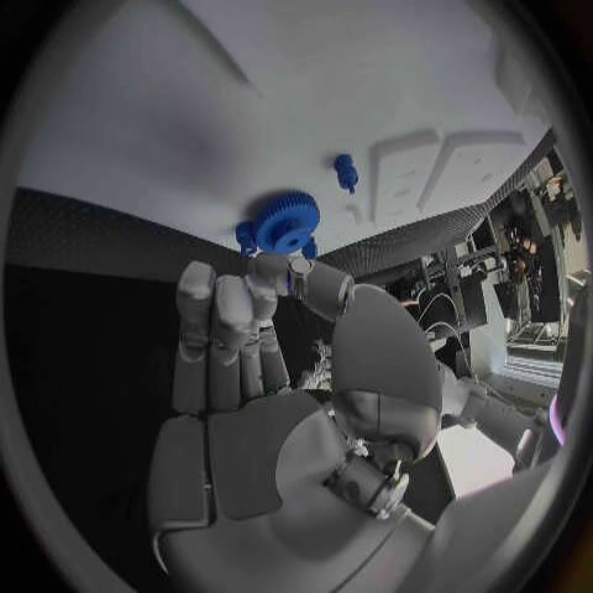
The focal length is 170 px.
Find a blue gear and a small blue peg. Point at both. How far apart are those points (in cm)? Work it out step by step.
Blue gear: pixel (287, 225), depth ≈ 12.9 cm
Small blue peg: pixel (346, 171), depth ≈ 9.3 cm
Gap in the image plane ≈ 4.4 cm
Depth gap = 12.9 - 9.3 = 3.6 cm
Distance = sqrt(gap in the image plane^2 + depth gap^2) = sqrt(4.4^2 + 3.6^2) = 5.7 cm
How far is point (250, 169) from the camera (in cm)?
9.2
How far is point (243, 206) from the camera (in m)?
0.124
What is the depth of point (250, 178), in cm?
9.9
